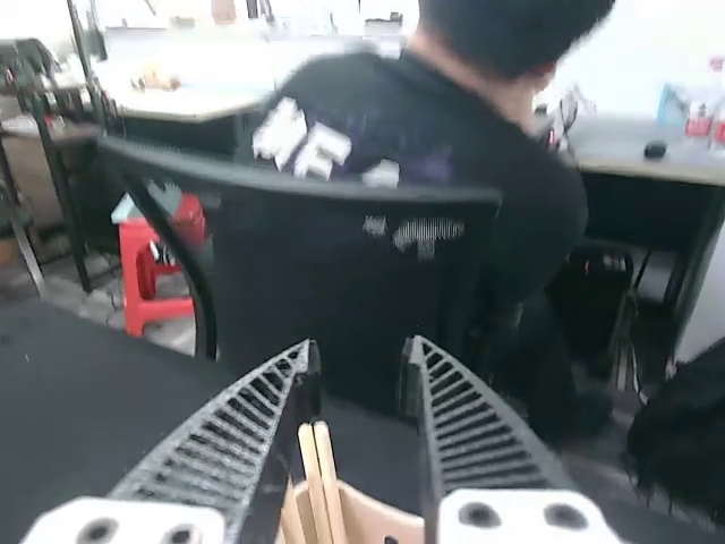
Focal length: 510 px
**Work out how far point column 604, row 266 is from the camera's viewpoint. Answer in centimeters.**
159.0

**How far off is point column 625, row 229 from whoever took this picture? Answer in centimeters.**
152.9

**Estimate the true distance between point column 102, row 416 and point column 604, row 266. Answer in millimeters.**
1511

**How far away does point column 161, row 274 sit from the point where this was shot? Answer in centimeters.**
184.1

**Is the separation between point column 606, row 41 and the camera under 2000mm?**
Yes

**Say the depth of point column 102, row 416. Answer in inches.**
17.8

